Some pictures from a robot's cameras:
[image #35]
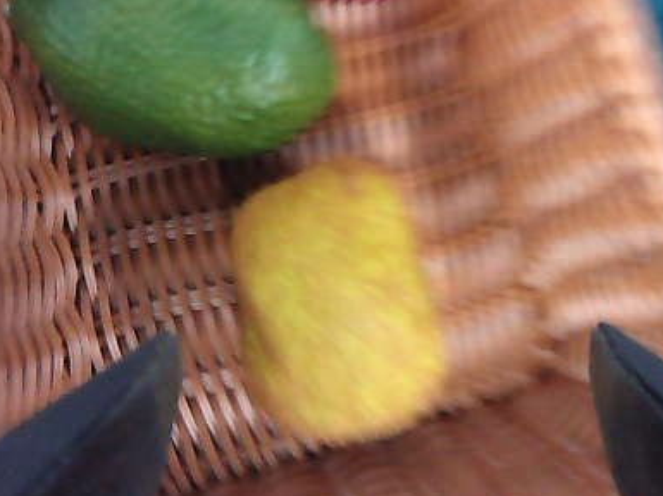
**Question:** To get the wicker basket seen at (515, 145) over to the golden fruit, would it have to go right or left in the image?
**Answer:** left

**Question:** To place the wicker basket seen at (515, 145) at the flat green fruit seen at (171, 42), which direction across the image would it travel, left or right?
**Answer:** left

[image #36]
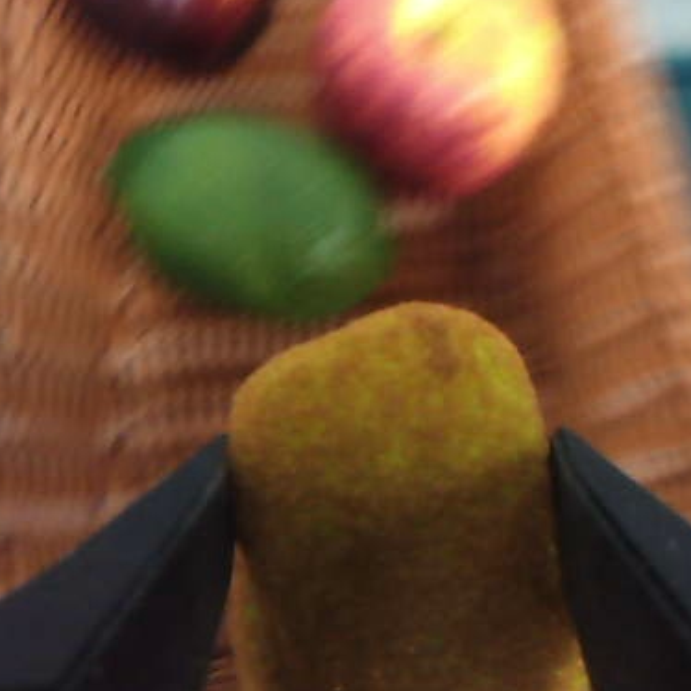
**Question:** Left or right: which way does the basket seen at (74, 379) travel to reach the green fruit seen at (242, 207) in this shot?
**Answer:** right

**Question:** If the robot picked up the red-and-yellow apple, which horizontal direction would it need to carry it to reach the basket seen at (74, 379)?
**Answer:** left

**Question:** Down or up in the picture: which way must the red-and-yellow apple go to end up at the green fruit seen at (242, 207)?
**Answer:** down

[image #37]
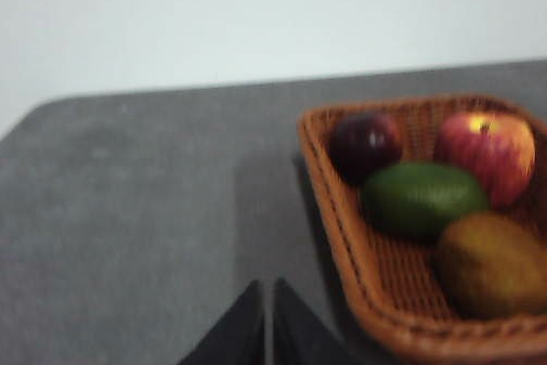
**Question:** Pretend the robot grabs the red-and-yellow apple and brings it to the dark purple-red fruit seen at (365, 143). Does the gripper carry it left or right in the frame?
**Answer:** left

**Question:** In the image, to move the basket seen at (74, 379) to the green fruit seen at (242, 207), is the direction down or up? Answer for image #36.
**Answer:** up

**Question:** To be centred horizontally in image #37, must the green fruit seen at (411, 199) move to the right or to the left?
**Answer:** left

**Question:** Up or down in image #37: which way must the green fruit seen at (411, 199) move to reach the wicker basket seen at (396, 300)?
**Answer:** down

